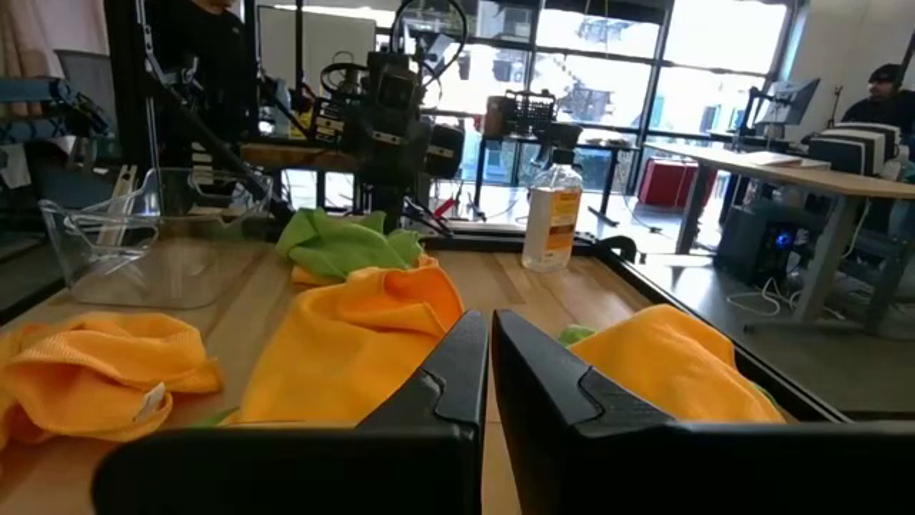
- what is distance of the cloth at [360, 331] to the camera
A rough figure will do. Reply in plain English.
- Depth: 14 inches.
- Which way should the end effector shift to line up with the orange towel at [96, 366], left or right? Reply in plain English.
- Hmm, left.
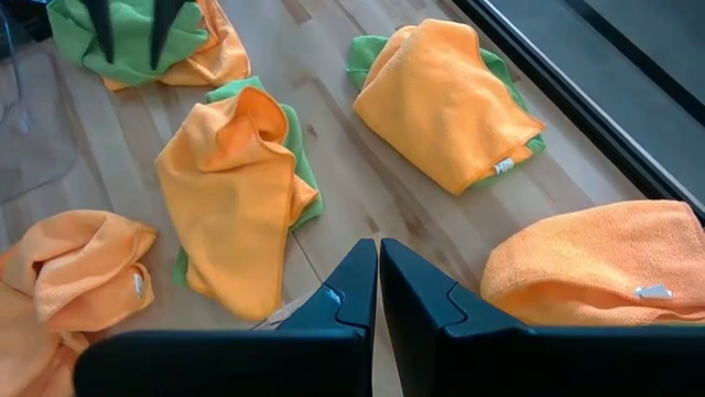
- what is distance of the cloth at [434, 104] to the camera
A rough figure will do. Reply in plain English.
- Depth: 15 inches.
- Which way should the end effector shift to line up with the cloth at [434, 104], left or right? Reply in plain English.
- Hmm, right.
